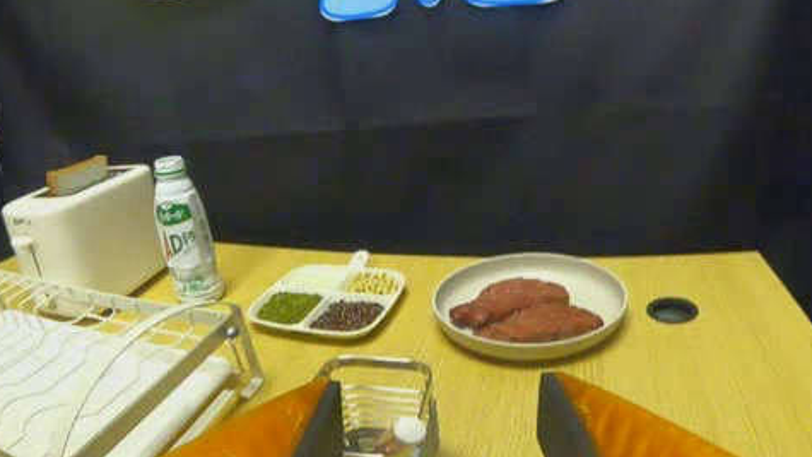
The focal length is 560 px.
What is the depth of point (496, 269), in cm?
63.5
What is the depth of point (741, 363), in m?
0.415
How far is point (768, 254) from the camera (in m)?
0.725
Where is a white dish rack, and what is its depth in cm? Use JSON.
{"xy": [65, 377], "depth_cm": 40.6}
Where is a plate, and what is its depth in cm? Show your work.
Location: (599, 291)
Opposite edges: (433, 307), (626, 307)
Size in the image = 626 - 433 = 193 px
Physical size ≈ 19.8 cm
Depth = focal length * physical size / size in the image = 560 * 19.8 / 193 = 57.5 cm
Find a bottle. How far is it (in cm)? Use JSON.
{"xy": [180, 214], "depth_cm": 56.9}
